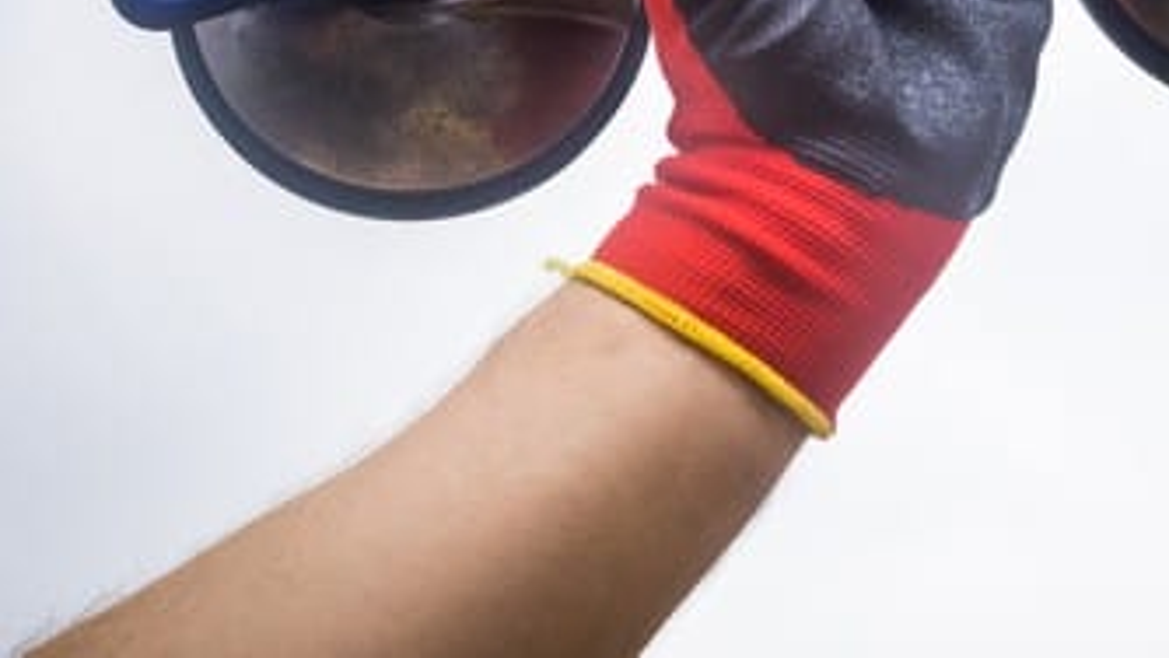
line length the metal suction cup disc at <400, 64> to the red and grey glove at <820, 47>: 15.7 centimetres
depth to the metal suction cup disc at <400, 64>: 67.2 centimetres
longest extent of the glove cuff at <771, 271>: 7.3 centimetres
